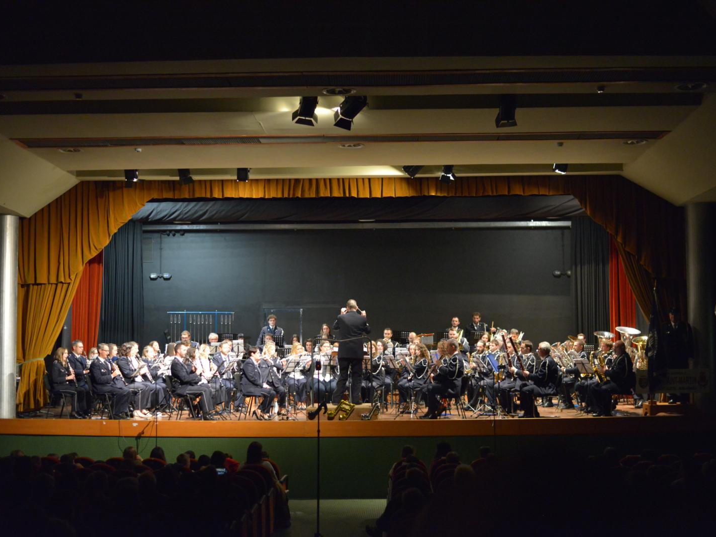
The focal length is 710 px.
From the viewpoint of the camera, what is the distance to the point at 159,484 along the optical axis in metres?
4.61

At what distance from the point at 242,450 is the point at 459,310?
316 inches

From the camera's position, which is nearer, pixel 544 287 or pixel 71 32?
pixel 71 32

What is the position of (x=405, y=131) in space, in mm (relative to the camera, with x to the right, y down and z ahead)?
(560, -1621, 8415)

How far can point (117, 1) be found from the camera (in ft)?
20.5

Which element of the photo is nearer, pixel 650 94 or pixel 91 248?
pixel 650 94

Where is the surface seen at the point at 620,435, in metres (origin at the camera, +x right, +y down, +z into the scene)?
(2.99, 1.90, 8.04)

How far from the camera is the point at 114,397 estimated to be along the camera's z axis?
10164mm

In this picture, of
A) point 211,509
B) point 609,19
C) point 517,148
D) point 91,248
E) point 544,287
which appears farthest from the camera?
point 544,287

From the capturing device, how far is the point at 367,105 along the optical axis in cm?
748

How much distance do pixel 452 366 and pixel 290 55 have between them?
4.99 meters

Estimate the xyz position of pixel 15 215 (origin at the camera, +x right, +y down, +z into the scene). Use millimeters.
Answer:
(-4954, -772, 10324)

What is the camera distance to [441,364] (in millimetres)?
9611

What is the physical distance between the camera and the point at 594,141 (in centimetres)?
881

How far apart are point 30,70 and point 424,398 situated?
23.1 ft

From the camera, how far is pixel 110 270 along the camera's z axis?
49.1 feet

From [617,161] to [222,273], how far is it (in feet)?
29.1

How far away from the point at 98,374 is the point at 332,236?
21.7 ft

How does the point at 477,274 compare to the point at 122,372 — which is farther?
the point at 477,274

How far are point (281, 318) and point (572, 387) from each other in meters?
6.75

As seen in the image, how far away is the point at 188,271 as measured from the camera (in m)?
15.6

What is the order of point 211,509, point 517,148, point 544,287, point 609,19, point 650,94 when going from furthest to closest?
1. point 544,287
2. point 517,148
3. point 650,94
4. point 609,19
5. point 211,509

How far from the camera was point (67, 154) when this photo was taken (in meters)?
9.32
